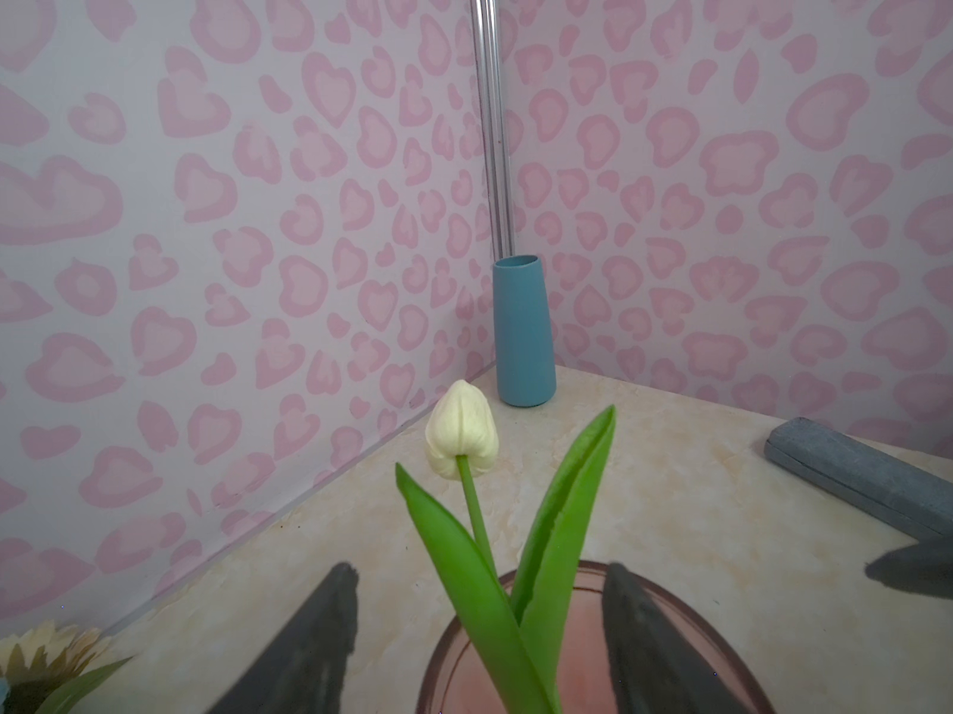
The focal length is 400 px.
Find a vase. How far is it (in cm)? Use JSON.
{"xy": [523, 338], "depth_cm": 60.5}
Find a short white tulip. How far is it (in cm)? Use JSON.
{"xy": [456, 412], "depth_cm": 18.8}
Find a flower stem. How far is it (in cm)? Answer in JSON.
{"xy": [464, 464], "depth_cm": 18.6}
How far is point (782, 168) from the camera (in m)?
0.509
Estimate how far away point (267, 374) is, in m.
0.501
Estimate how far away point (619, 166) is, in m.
0.628
